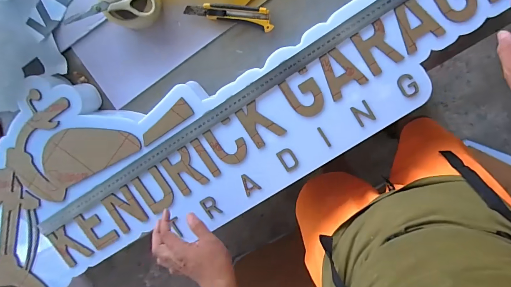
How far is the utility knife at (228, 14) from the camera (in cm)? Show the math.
Edge pixels: (186, 6), (273, 25)
Real span parallel to the image plane: about 17.3 cm
Span in pixels = sqrt((273 - 186)^2 + (25 - 6)^2) = 89 px
Focal length: about 310 px
Distance = focal length * real span / span in pixels = 310 * 17.3 / 89 = 60.3 cm
